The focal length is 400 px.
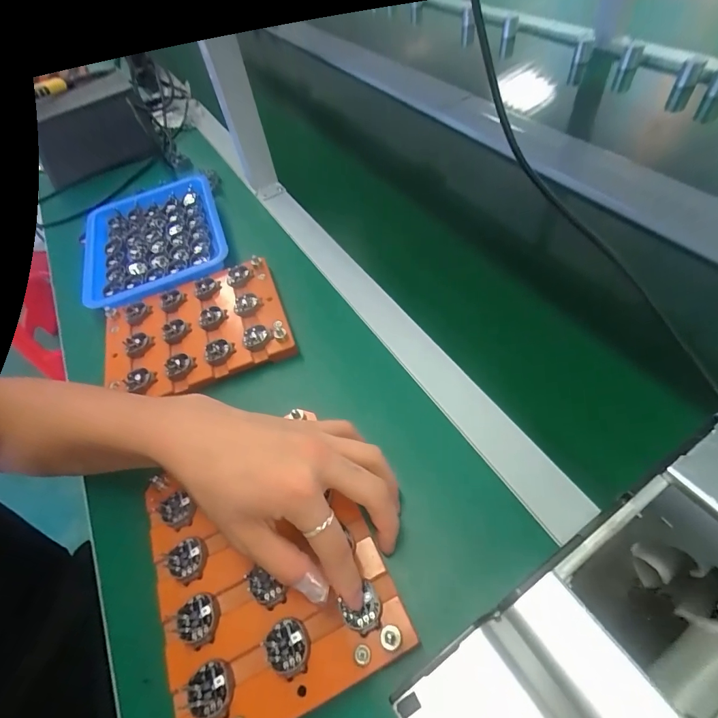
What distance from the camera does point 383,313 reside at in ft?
1.469

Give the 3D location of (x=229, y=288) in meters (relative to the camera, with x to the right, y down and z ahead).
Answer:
(-0.147, -0.080, 0.459)

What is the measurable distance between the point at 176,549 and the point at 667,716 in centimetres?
28.5

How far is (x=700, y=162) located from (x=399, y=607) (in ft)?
2.751

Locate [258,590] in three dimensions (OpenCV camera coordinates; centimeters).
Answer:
(-6.7, 15.4, 26.8)

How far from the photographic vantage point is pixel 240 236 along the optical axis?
1.943 ft

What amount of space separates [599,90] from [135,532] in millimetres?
1077

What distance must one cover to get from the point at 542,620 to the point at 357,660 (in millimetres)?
154

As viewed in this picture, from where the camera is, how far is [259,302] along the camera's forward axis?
43.7 cm

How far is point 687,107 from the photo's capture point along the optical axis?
0.661 m

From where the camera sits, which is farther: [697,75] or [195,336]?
[697,75]

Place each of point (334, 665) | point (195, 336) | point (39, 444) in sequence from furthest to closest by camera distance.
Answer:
point (195, 336)
point (39, 444)
point (334, 665)

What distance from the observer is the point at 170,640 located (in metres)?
0.261

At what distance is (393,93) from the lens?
0.757 metres

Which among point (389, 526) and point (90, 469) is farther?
point (90, 469)

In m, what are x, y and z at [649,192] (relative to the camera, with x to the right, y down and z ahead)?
(0.352, -0.202, 0.488)

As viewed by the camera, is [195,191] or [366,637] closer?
[366,637]

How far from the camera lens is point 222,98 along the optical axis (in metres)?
0.521

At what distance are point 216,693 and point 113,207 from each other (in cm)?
59.9

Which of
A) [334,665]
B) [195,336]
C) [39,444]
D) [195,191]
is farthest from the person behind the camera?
[195,191]

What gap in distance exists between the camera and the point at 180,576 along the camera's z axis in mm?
282

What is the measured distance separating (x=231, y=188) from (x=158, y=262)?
192 millimetres

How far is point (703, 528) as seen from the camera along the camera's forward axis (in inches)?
6.25
